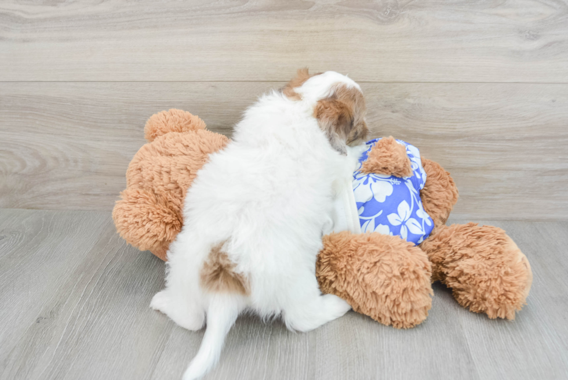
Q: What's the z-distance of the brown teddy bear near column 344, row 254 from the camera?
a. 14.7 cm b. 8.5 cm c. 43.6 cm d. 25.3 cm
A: c
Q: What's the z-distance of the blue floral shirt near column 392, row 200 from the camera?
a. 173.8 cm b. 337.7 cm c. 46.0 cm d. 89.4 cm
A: c
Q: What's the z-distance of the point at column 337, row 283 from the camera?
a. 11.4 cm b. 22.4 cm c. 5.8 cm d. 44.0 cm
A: d
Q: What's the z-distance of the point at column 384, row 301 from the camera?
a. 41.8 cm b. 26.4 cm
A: a
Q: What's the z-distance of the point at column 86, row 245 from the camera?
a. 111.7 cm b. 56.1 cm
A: b
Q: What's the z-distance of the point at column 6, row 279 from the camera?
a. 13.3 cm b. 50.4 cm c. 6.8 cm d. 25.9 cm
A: b
